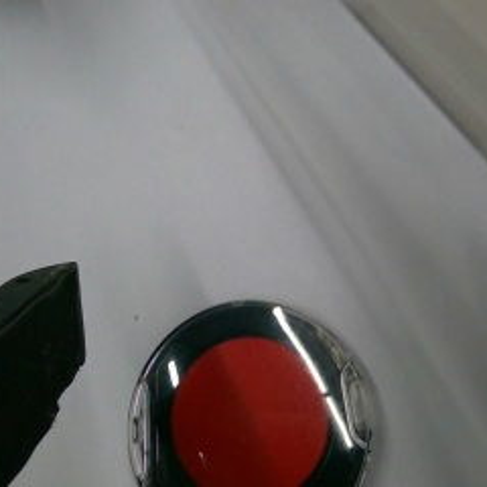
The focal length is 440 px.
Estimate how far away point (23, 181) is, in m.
0.160
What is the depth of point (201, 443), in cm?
11.0
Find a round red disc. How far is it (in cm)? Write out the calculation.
Position in the image: (248, 404)
Opposite edges: (173, 411), (325, 411)
Size in pixels = 325 - 173 = 152 px
True size ≈ 3.9 cm
Depth = focal length × true size / size in pixels = 440 × 3.9 / 152 = 11.3 cm
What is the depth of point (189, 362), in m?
0.118
